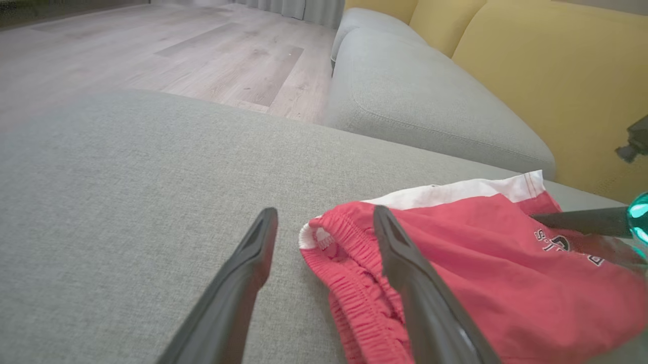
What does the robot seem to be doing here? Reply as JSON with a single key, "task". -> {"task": "handling or folding a piece of clothing"}
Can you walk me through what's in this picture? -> A red and white piece of fabric with some dark and white printing lies bunched up on a grey upholstered surface, with two dark gripper fingers in front of it. Another dark tool with a glowing teal light reaches in from the right. Behind are a grey seat with yellow back cushions and a pale wood-look floor.
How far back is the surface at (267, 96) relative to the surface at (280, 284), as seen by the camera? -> 1082 mm
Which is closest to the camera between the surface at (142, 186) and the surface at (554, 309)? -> the surface at (554, 309)
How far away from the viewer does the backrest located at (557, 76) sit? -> 689 mm
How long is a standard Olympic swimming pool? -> A standard Olympic swimming pool is 50 metres long.
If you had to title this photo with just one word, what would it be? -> Laundry
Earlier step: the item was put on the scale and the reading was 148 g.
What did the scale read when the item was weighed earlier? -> The scale read 148 g.
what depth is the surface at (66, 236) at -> 156 mm
